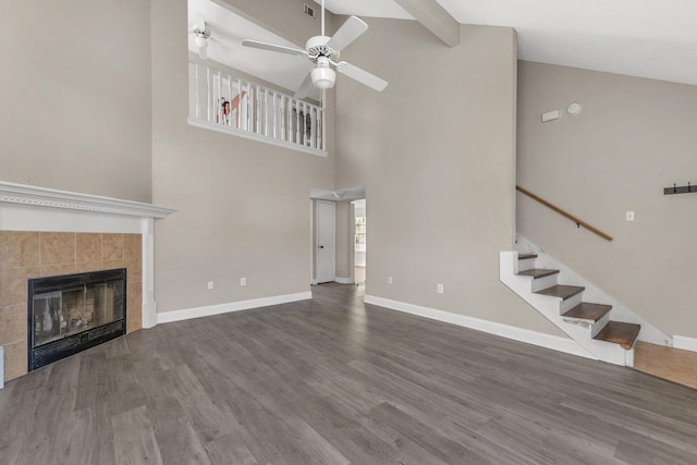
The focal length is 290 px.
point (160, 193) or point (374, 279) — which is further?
point (374, 279)

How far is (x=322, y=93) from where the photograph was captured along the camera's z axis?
5.32m

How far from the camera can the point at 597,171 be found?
3434mm

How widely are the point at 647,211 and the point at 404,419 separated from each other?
344 centimetres

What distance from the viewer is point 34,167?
8.86 ft

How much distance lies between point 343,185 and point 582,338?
159 inches

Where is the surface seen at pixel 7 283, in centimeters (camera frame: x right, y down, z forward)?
(-274, 41, 233)

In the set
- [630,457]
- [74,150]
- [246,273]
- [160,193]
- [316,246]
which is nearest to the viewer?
[630,457]

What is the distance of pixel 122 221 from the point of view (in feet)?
10.9

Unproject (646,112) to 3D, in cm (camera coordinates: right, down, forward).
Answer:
(319, -128, 312)

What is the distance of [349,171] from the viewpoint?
538 cm

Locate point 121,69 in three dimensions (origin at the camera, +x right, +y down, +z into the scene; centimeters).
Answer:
(-264, -190, 338)

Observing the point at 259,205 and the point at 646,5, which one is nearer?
the point at 646,5

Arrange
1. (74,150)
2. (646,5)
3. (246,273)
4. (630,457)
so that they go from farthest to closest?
(246,273)
(74,150)
(646,5)
(630,457)

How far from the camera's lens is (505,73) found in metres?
3.31

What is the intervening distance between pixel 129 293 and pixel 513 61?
16.8 feet

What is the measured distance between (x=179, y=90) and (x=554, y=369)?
5.27 meters

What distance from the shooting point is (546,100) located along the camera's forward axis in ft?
12.5

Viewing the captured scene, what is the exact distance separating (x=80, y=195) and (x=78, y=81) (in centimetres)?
136

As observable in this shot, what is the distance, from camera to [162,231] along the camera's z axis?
3.77 meters

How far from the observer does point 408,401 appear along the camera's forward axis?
2.01 metres

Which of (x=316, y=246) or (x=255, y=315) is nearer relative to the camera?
(x=255, y=315)

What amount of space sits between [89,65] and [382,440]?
14.5 feet
